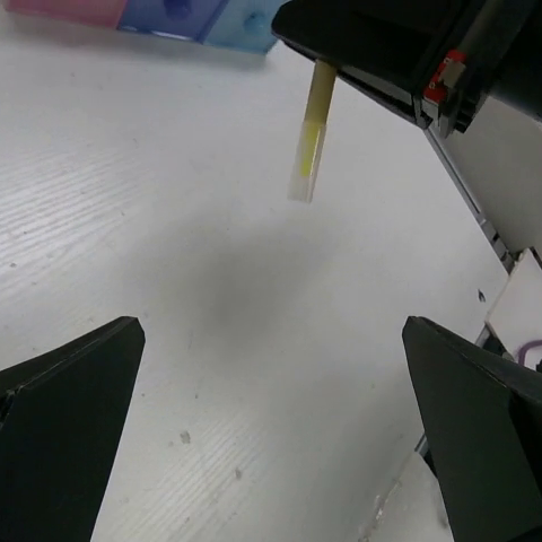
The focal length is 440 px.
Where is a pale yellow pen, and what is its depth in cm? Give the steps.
Position in the image: (304, 174)
Endpoints: (299, 200), (326, 63)
Apparent size = sqrt((326 - 299)^2 + (200 - 63)^2) = 140 px
True size ≈ 6.5 cm
Distance = focal length * true size / apparent size = 440 * 6.5 / 140 = 20.4 cm
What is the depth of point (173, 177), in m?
0.33
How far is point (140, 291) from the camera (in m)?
0.29
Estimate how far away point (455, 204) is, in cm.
56.7
